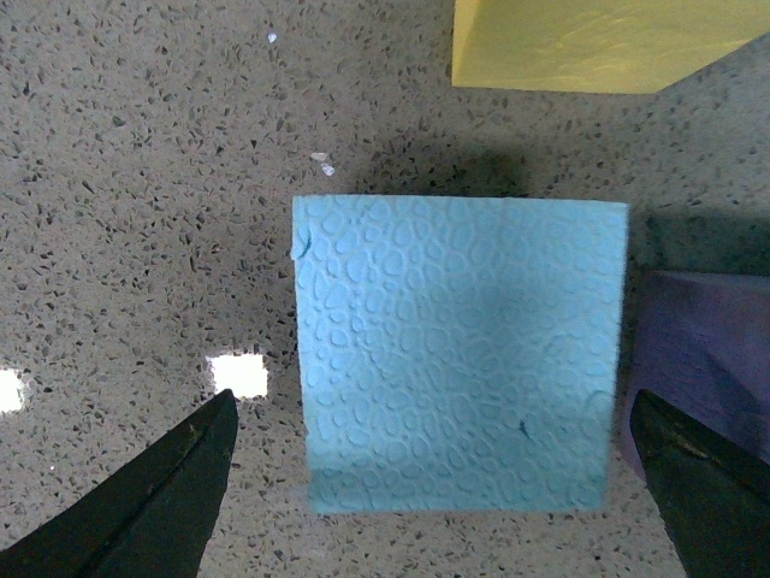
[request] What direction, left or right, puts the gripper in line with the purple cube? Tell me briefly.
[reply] right
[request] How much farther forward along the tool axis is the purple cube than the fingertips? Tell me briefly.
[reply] 0.8 cm from the fingertips.
